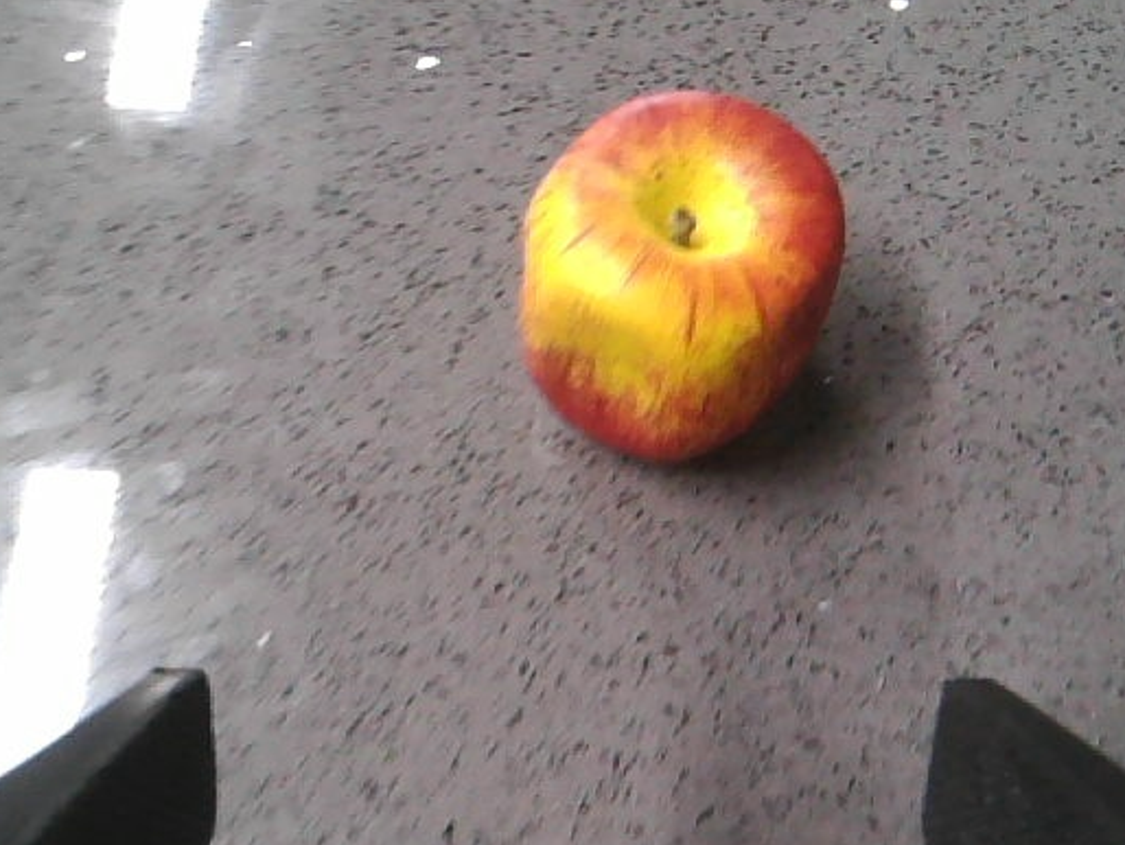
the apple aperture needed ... 6.2 centimeters
